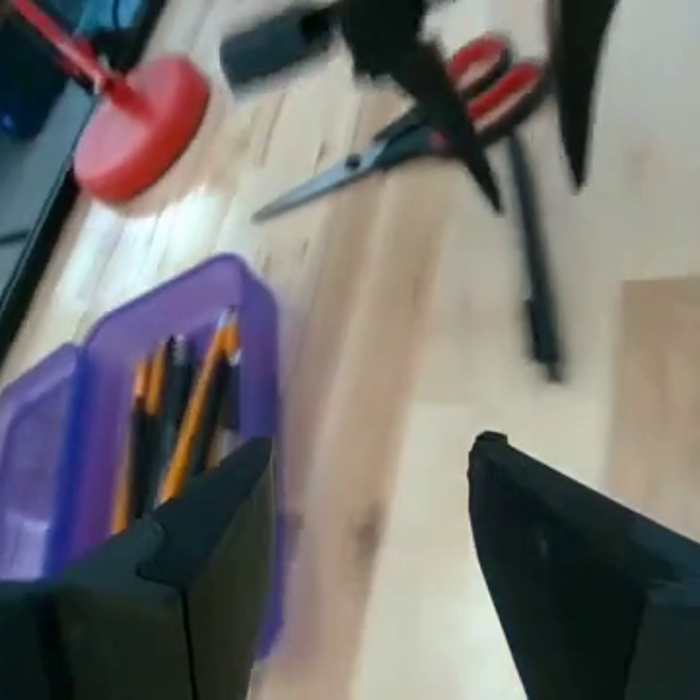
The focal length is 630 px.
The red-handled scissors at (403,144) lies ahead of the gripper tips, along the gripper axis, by 0.284 meters.
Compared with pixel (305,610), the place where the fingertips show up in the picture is higher.
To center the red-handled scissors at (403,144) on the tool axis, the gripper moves 0.038 meters right and 0.047 meters up.
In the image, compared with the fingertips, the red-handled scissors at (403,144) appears higher.
